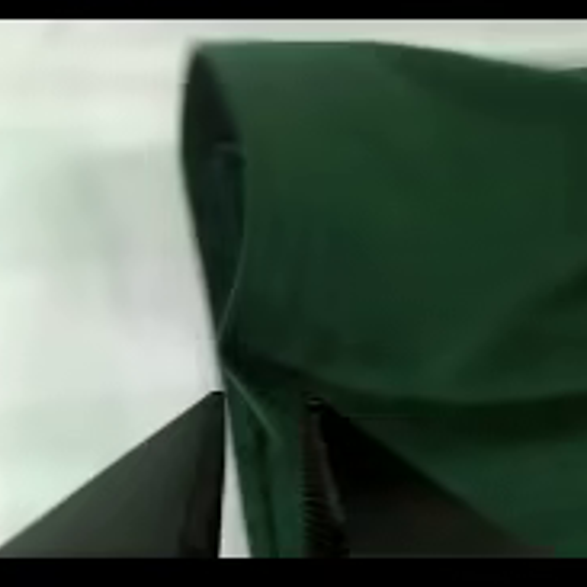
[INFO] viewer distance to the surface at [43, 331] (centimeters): 21.8
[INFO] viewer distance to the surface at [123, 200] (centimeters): 21.6
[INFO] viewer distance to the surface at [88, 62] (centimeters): 20.4
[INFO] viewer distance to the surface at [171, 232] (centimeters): 22.3
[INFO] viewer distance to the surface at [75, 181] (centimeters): 21.1
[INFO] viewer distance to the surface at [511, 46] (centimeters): 24.0
